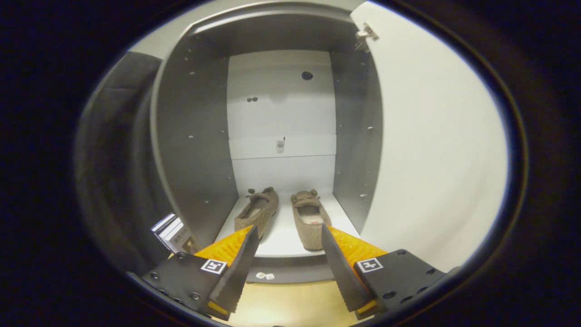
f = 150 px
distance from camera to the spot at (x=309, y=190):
526 millimeters
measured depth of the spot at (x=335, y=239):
113 millimeters
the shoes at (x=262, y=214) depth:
312 millimeters
